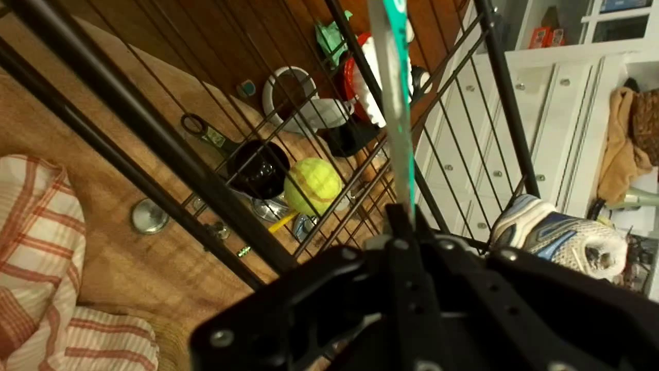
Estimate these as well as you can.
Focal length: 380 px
Is point (125, 285) more remote from the camera than point (214, 349)? Return a boolean. True
point (574, 189) or point (21, 346) nearer to camera
Tell me briefly. Should be point (21, 346).
Report the point-to-point distance between point (214, 349) and point (125, 285). Give it in cm. Tell me briefly. It comes to 44.2 centimetres.
Give me the range from the camera to point (162, 20). Give it in cm. Tell me briefly. Roughly 43.6 centimetres from the viewpoint.
need distance point (318, 53) to point (21, 346)
Give it in cm. Tell me briefly. I get 50.3 centimetres.
